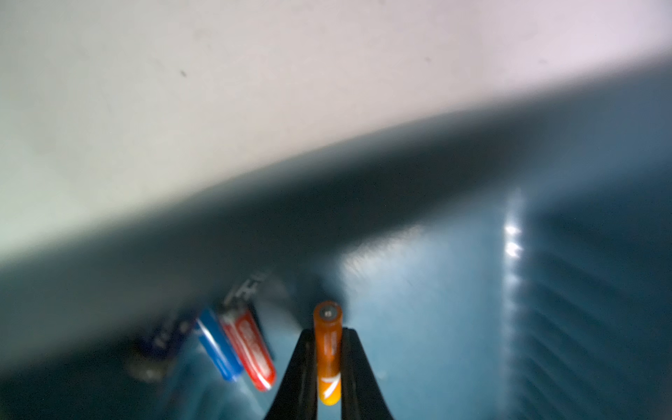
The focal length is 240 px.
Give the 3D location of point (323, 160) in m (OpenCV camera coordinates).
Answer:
(-0.003, -0.015, 0.078)

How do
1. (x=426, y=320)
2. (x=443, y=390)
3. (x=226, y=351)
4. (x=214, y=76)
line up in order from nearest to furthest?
(x=214, y=76), (x=226, y=351), (x=426, y=320), (x=443, y=390)

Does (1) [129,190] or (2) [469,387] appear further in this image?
(2) [469,387]

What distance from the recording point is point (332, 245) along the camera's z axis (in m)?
0.09

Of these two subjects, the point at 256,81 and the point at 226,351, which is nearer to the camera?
the point at 256,81

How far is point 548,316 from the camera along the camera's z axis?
0.331 feet

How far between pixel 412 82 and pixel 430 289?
7.9 cm

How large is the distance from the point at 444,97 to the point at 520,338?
11.7cm

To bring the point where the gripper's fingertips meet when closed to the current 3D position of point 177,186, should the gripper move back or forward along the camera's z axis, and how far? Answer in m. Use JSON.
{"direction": "back", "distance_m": 0.019}

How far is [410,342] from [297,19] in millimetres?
130

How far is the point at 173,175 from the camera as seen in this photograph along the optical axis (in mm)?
75

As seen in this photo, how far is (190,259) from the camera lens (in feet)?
0.28

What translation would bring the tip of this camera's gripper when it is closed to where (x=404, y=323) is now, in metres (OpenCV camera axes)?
(0.033, 0.000, 0.014)

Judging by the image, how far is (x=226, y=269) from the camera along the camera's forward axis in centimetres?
8.8

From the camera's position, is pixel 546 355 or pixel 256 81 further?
pixel 546 355

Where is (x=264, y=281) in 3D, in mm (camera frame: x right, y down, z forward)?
(-27, 27, 91)

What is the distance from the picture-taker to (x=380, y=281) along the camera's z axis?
99 millimetres

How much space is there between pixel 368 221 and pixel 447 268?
43 millimetres

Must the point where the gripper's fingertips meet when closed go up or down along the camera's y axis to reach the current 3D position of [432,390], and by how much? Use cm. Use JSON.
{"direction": "down", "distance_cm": 4.6}

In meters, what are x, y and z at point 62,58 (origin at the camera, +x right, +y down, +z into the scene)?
(-0.070, -0.036, 0.061)

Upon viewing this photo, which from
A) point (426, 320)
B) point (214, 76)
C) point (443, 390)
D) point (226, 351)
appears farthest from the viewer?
point (443, 390)

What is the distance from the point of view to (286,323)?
3.95 inches

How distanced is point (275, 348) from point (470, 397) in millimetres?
122

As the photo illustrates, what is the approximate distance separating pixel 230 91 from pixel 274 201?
33mm

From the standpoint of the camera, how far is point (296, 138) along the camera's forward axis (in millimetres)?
75

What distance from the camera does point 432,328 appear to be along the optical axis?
11.3cm

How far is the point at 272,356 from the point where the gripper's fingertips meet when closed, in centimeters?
3.3
